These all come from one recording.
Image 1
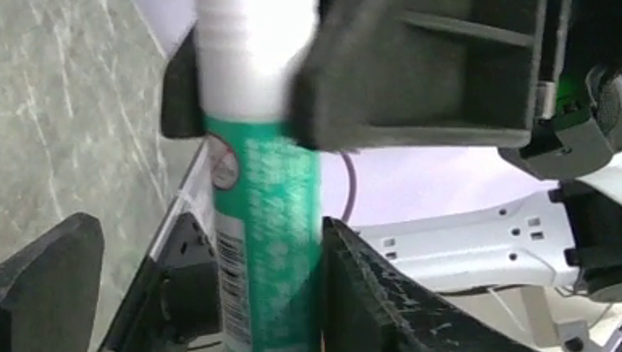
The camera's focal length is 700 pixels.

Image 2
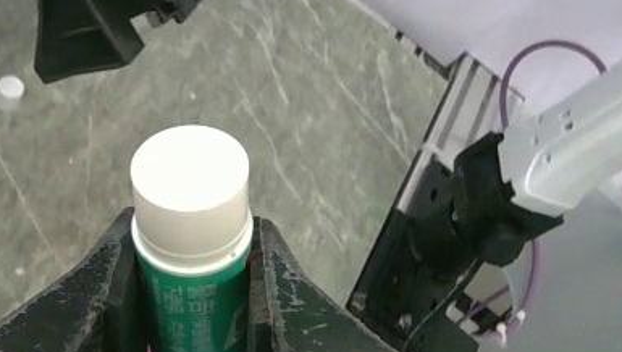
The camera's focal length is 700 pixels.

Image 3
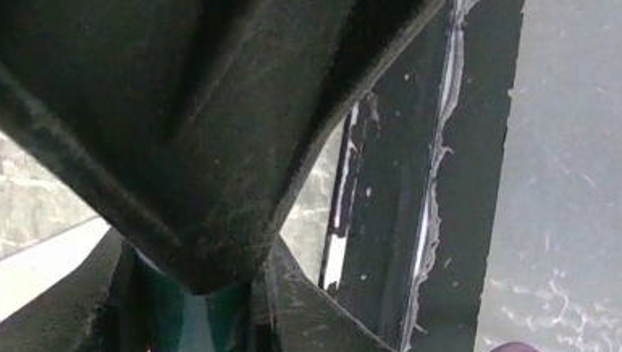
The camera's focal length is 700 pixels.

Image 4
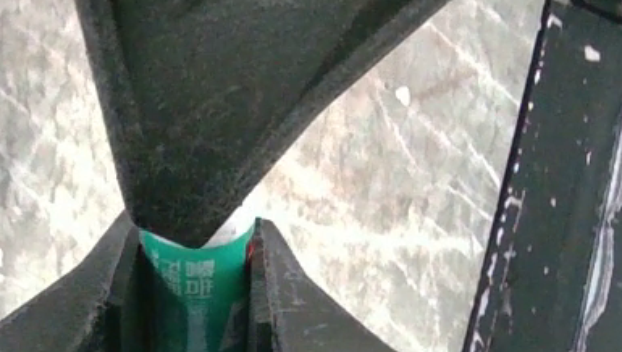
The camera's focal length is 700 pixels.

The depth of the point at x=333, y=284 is 15.4 inches.
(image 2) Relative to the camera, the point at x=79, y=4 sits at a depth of 13.4 inches.
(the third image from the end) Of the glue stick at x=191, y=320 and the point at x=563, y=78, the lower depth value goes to the glue stick at x=191, y=320.
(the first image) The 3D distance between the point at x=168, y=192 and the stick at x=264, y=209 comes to 22.9 inches.
